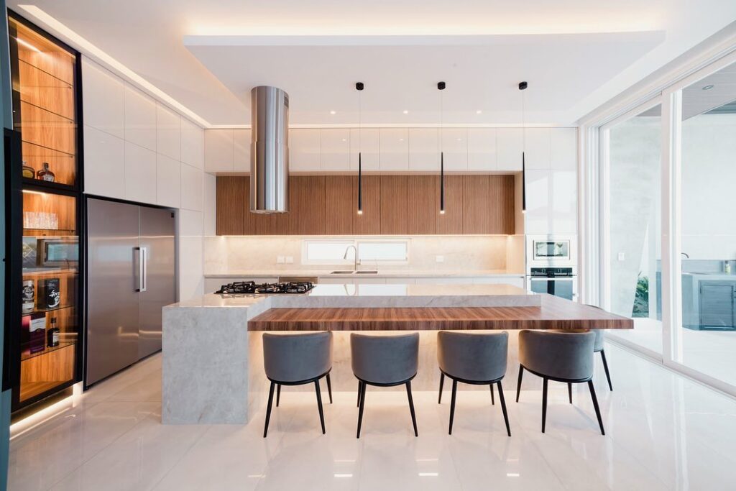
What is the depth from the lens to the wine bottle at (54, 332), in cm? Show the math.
Edge pixels: (53, 317), (53, 347)
Actual size across the line of sight ≈ 25.7 cm
Apparent size = 347 − 317 = 30 px
Focal length ≈ 330 px
Depth = focal length × actual size ÷ apparent size = 330 × 25.7 ÷ 30 = 282.7 cm
